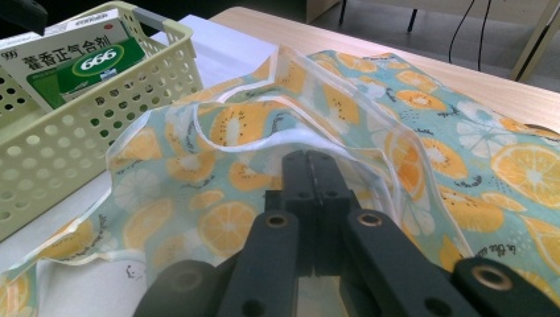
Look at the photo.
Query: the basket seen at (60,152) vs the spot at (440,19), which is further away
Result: The spot at (440,19).
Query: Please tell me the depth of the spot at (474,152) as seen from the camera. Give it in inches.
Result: About 8.6 inches.
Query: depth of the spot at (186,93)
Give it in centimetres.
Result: About 32.1 centimetres.
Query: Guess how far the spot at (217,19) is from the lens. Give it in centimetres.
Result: About 54.2 centimetres.
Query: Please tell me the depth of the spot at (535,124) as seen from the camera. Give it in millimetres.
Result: About 275 millimetres.
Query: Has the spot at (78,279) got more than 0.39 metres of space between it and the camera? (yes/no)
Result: No.
